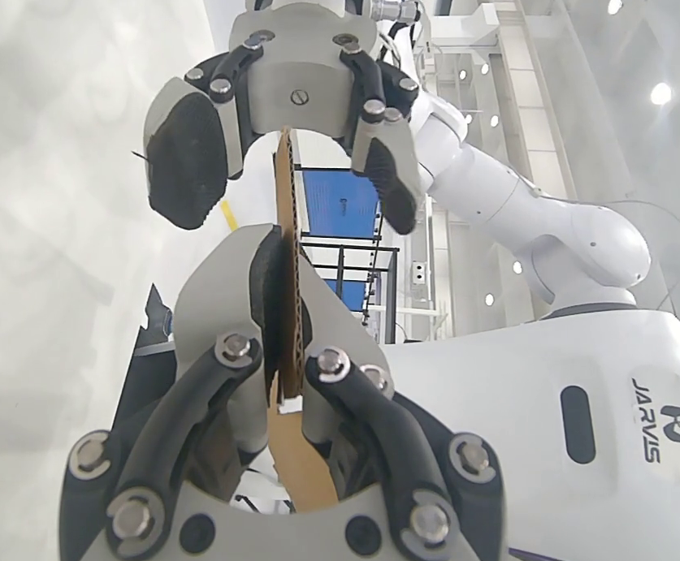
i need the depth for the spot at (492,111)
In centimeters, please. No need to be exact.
610 centimeters
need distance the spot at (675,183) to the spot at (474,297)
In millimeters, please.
2478 millimeters
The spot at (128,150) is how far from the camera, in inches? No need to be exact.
14 inches
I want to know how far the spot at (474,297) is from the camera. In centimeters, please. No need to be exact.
569 centimeters
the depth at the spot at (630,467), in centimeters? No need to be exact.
36 centimeters
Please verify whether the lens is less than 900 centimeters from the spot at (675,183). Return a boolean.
true
